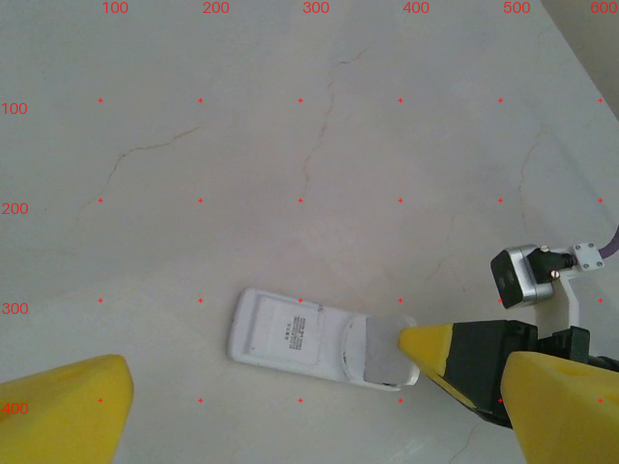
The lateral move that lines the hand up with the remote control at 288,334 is 1.9 centimetres left.
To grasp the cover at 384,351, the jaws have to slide right.
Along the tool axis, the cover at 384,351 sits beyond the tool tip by 15.5 centimetres.
